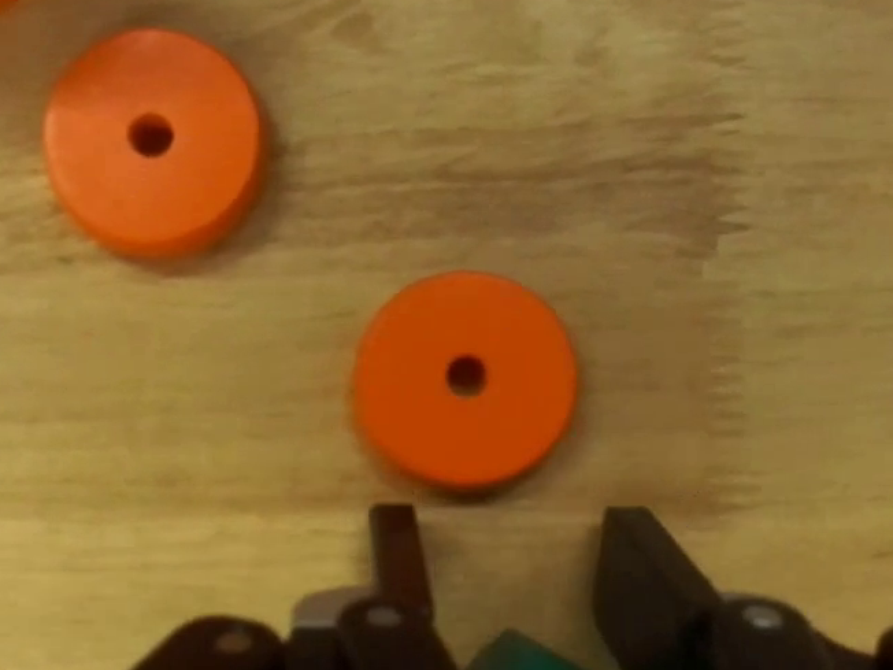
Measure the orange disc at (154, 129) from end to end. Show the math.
Real size ≈ 3.7 cm
Edges: (154, 29), (154, 258)
Apparent size = 258 − 29 = 229 px
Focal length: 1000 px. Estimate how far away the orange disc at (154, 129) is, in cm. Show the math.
Distance from the camera = focal length × real size / apparent size = 1000 × 3.7 / 229 = 16.2 cm
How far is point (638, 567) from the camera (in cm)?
15.0
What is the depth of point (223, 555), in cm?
17.6
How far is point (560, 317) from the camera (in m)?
0.175
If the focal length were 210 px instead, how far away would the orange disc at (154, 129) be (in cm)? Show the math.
Distance from the camera = focal length × real size / apparent size = 210 × 3.7 / 229 = 3.4 cm
